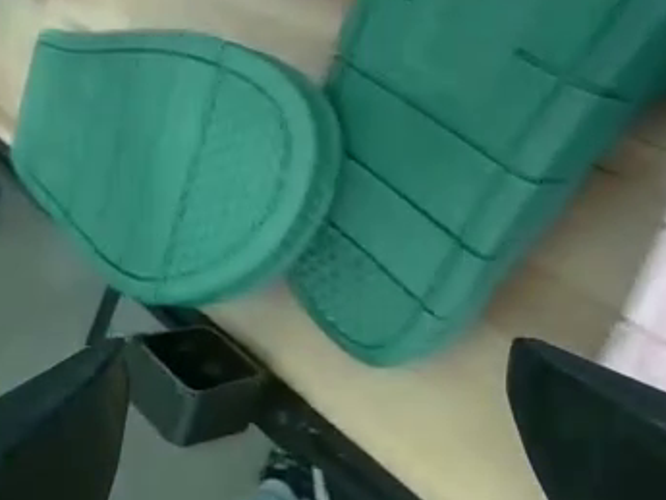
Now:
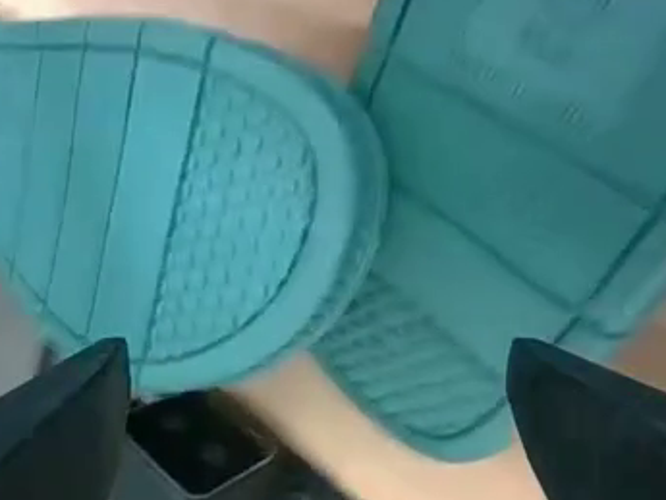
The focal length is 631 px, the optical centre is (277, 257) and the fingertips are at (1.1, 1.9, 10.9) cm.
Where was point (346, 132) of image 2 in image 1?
[312, 112]
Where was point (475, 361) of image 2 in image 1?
[397, 283]
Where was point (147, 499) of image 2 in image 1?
[159, 395]
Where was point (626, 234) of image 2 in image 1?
[486, 184]
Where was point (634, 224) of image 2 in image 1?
[491, 177]
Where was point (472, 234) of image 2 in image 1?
[394, 187]
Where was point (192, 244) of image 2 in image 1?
[202, 191]
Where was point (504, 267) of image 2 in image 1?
[415, 209]
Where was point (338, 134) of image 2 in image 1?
[307, 113]
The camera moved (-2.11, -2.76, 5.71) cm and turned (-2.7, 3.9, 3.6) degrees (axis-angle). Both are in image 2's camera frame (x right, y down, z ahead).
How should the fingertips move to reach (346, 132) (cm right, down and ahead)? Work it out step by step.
Match in image 1: (312, 112)
Lens distortion: small
With the camera's turn undone = (312, 112) rotated by (2.7, -3.9, -3.6) degrees = (259, 80)
Parallax in x = 259 - 346 = -87 px
Pixels from centre = 259 - 277 = -18 px
Depth = (focal length · move right - pixels from centre · move ahead) / parallax = (631 · (-2.11) - (-18) · 5.71) / (-87) = (-1331.41 - (-102.78)) / (-87) = -1228.63 / (-87) = 14.1 cm
Right of the camera = (x - centre x) · depth / focal length = (346 - 277) · 14.1 / 631 = 1.5 cm
Down from the camera = (y - centre y) · depth / focal length = (132 - 257) · 14.1 / 631 = -2.8 cm
Offset = (right, down, depth) - fingertips = (1.5, -2.8, 14.1) - (1.1, 1.9, 10.9) = (0.4, -4.7, 3.2) cm
Between the fingers? no
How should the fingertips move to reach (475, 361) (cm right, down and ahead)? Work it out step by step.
Match in image 1: (397, 283)
Lens distortion: small
With the camera's turn undone = (397, 283) rotated by (2.7, -3.9, -3.6) degrees = (353, 247)
Parallax in x = 353 - 475 = -122 px
Pixels from centre = 353 - 277 = 76 px
Depth = (focal length · move right - pixels from centre · move ahead) / parallax = (631 · (-2.11) - 76 · 5.71) / (-122) = (-1331.41 - 433.96) / (-122) = -1765.37 / (-122) = 14.5 cm
Right of the camera = (x - centre x) · depth / focal length = (475 - 277) · 14.5 / 631 = 4.5 cm
Down from the camera = (y - centre y) · depth / focal length = (361 - 257) · 14.5 / 631 = 2.4 cm
Offset = (right, down, depth) - fingertips = (4.5, 2.4, 14.5) - (1.1, 1.9, 10.9) = (3.4, 0.5, 3.6) cm
Between the fingers? no
